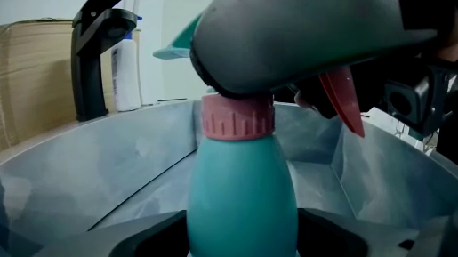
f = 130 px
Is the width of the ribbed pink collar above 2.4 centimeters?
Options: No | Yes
No
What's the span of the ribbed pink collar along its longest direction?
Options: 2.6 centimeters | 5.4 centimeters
2.6 centimeters
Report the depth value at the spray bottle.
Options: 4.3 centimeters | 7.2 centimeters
4.3 centimeters
